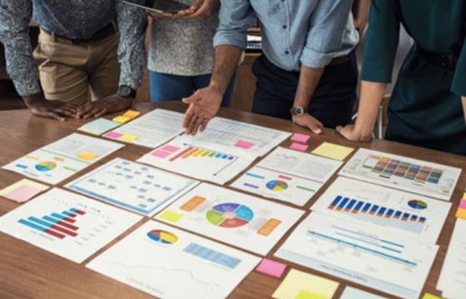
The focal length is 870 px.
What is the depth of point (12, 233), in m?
2.143
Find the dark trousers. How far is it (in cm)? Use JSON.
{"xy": [322, 100], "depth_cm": 295.4}
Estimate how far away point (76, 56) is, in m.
3.112
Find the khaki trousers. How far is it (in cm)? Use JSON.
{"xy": [77, 68], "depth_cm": 316.0}
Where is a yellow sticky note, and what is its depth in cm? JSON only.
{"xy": [333, 151], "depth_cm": 258.0}
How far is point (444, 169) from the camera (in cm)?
248.3
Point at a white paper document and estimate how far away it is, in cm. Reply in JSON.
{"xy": [232, 217], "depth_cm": 220.5}
